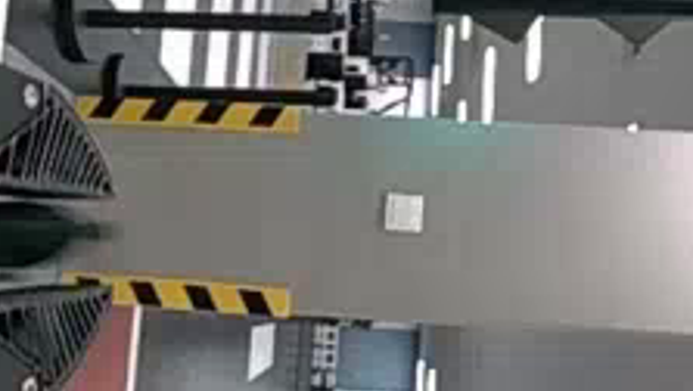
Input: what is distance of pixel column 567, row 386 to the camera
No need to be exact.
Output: Its depth is about 5.1 m.
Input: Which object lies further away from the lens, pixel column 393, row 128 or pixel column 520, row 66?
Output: It's pixel column 520, row 66.
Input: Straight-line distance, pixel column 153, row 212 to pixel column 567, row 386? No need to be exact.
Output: About 3.9 m.
